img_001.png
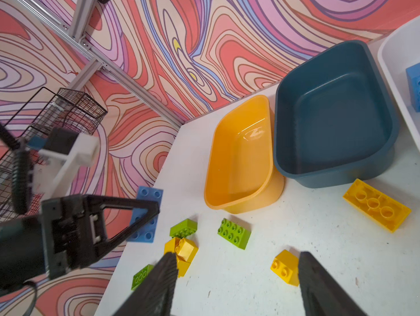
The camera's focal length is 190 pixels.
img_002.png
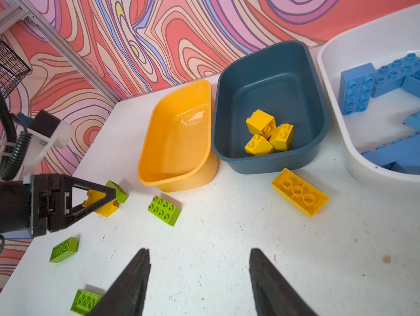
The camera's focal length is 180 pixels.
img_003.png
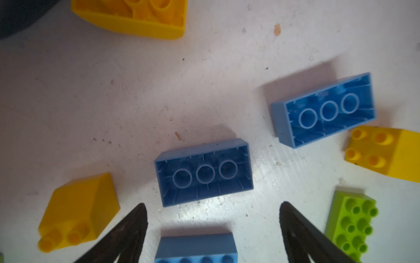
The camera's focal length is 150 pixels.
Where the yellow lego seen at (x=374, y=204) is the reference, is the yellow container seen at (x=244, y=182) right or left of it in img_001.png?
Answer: left
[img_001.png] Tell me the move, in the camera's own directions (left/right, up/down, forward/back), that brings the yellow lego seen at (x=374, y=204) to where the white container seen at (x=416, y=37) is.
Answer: right by 99 mm, up by 219 mm and forward by 51 mm
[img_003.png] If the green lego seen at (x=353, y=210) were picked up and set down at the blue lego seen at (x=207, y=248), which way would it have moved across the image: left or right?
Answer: left
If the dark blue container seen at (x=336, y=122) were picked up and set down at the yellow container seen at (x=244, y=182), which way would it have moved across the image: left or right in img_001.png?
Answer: left
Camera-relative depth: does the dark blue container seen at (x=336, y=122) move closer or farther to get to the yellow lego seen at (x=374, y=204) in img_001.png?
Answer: closer
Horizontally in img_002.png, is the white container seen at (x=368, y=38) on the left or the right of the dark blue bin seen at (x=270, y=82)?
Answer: right
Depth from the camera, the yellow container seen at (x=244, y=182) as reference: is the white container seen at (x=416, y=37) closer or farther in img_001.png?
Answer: closer
